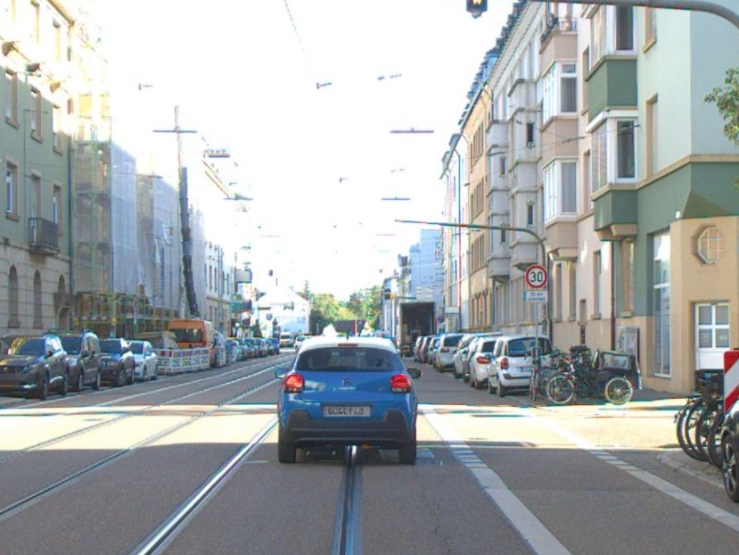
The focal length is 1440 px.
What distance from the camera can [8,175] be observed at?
5080 cm

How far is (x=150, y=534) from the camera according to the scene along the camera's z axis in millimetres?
11372

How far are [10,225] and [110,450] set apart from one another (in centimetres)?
3234

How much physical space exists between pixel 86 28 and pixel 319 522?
52739 millimetres

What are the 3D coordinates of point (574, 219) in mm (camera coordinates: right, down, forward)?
(7171, -1933, 50252)

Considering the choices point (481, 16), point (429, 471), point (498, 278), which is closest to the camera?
point (429, 471)

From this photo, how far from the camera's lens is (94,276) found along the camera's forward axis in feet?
201

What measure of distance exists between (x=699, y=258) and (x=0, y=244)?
84.2 ft

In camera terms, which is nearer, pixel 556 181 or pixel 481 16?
pixel 481 16

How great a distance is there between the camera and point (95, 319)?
201ft

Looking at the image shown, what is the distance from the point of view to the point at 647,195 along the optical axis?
38.2 metres

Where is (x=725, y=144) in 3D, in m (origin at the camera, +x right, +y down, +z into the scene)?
(8.16, -2.90, 33.03)

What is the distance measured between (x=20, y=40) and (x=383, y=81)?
31.6 m

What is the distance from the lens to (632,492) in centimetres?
1453

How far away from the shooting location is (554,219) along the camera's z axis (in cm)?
5062

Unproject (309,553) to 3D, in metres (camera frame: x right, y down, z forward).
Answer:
(-0.43, 1.87, 10.19)

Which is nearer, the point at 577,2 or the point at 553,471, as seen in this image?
the point at 553,471

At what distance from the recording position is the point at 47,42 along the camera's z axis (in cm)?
5767

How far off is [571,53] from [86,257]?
2585cm

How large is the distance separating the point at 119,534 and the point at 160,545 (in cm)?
65

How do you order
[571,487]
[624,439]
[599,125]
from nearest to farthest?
1. [571,487]
2. [624,439]
3. [599,125]

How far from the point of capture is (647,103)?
1505 inches

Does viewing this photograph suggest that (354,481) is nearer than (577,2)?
Yes
